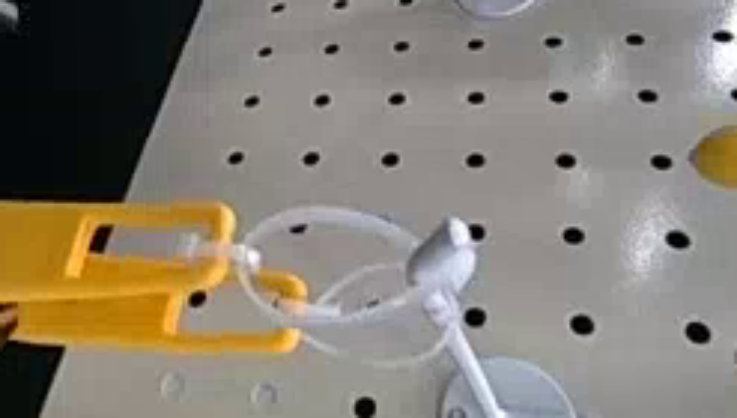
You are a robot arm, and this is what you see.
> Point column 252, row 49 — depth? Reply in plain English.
Roughly 273 mm from the viewpoint.
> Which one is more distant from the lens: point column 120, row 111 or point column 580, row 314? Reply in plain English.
Point column 120, row 111 is the farther one.
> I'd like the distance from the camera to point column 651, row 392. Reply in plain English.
Depth: 180 mm.
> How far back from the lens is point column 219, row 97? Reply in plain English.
The depth is 259 mm.
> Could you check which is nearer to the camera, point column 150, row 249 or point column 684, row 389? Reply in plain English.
That's point column 684, row 389.
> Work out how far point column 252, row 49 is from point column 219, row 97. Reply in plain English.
Best guess: 30 mm.
